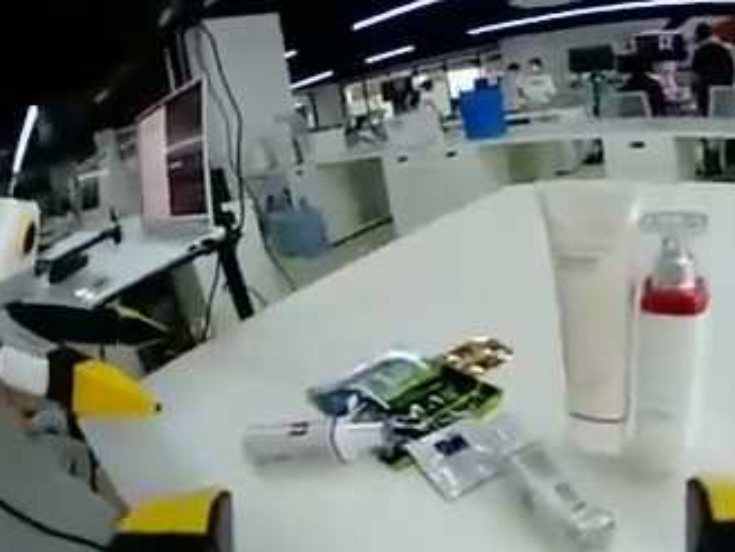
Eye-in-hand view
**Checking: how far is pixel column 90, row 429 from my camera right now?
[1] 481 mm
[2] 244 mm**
1

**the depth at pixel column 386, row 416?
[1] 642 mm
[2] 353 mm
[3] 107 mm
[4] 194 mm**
2

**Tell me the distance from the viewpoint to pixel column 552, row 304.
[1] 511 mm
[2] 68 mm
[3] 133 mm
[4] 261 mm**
1

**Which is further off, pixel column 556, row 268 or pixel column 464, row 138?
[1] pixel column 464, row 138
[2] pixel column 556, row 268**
1

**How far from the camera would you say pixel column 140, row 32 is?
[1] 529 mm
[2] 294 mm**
1

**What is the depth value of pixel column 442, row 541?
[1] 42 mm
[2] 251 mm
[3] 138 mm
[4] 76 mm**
2

